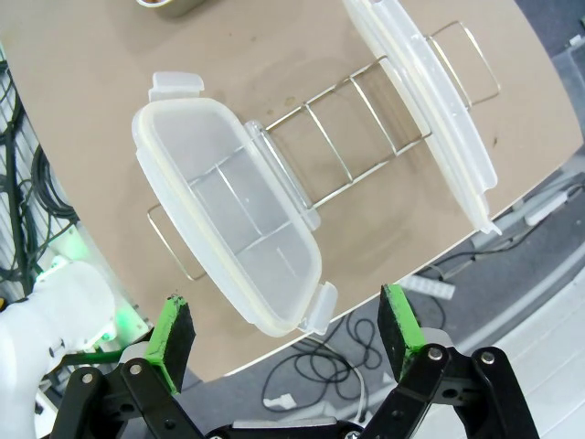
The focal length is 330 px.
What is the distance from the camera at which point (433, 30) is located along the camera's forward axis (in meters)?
0.290

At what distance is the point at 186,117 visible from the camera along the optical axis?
229 mm

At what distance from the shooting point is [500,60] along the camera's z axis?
290 millimetres

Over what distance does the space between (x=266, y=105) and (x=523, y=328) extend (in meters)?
1.479

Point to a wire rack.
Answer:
(351, 138)

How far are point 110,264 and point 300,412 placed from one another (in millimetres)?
1374

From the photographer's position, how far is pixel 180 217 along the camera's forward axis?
0.593 feet

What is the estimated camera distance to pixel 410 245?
33.9cm

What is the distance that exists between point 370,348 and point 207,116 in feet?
4.254

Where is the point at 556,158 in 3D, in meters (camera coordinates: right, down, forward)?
(0.321, -0.082, 0.308)

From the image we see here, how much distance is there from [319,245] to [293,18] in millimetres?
240

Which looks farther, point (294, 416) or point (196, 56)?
point (294, 416)

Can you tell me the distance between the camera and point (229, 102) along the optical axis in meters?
0.320

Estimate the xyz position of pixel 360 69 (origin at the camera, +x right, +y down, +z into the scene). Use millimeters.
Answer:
(68, -156, 303)

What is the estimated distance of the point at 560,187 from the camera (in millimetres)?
1126

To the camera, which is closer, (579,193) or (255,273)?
(255,273)

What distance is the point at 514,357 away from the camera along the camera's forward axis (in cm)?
109.6
